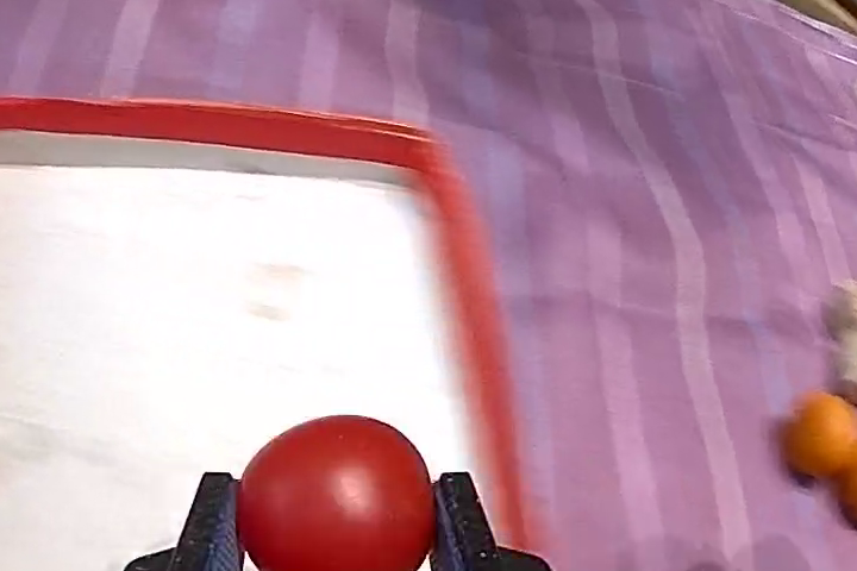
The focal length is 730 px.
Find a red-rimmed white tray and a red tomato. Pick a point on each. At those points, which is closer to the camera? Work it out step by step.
Red-rimmed white tray: at (92, 300), depth ≈ 24.1 cm
Red tomato: at (337, 499), depth ≈ 10.7 cm
Depths: 10.7 < 24.1
Closer: red tomato
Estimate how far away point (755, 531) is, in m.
0.235
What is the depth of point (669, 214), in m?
0.320
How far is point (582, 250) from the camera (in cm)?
29.2
